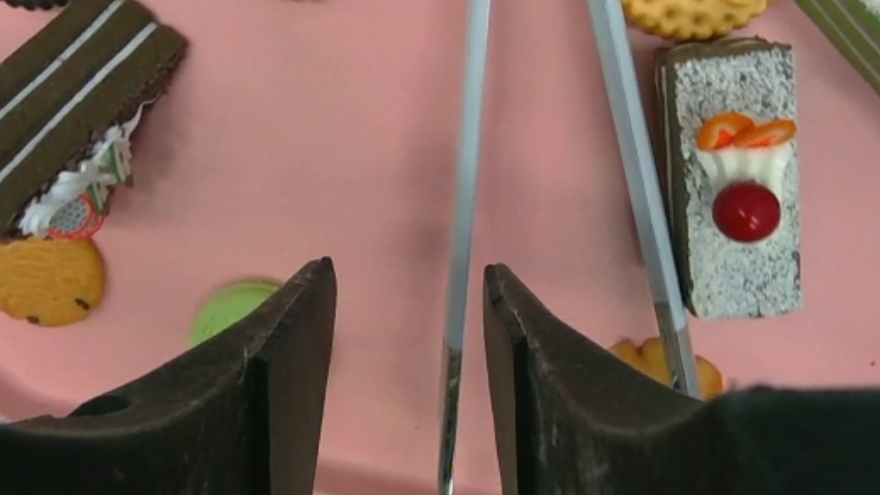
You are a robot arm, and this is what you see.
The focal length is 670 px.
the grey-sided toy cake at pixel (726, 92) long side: 2.6 inches
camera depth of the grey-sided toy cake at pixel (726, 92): 5.7 inches
